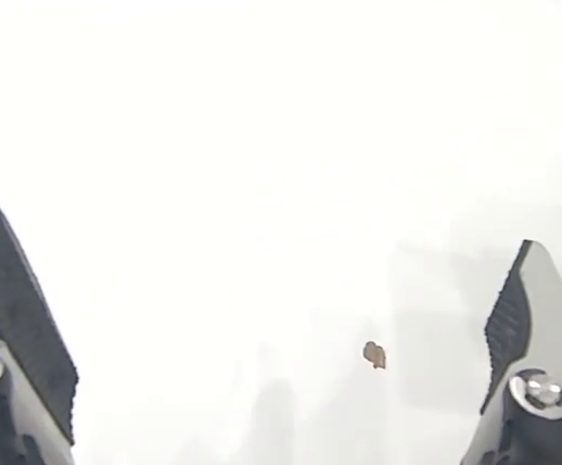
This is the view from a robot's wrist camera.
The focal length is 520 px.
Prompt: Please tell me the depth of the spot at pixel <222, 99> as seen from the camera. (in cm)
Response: 33.0cm.

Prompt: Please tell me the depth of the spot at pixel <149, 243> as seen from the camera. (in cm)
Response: 25.0cm.

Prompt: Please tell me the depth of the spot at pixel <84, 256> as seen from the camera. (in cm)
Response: 23.5cm.

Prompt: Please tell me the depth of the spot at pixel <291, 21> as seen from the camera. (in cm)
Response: 40.8cm.

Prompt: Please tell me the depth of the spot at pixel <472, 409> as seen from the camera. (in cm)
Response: 25.0cm.

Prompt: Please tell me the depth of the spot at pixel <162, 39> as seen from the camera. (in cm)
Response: 34.7cm.

